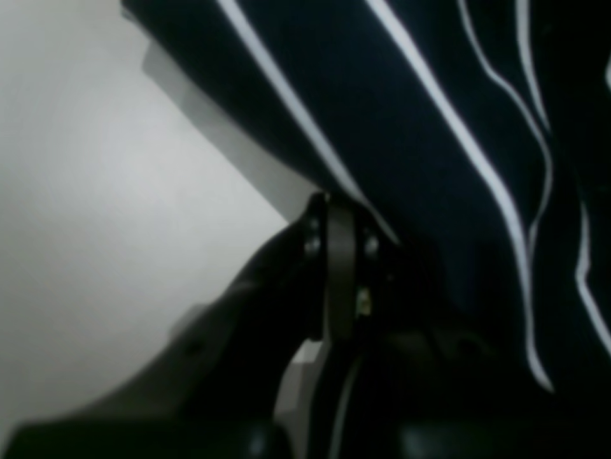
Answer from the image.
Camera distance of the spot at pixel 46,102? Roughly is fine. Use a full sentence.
Along the camera's viewing axis, the spot at pixel 46,102 is 5 inches out.

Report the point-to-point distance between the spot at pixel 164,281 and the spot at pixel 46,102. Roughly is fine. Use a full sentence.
The direct distance between the spot at pixel 164,281 and the spot at pixel 46,102 works out to 3 inches.

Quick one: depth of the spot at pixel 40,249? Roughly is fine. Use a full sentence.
Seen from the camera, the spot at pixel 40,249 lies at a depth of 5 inches.

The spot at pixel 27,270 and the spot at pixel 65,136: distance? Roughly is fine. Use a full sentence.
As the crow flies, the spot at pixel 27,270 to the spot at pixel 65,136 is 2 inches.

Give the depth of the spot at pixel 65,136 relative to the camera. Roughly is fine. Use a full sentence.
The spot at pixel 65,136 is at a depth of 5 inches.

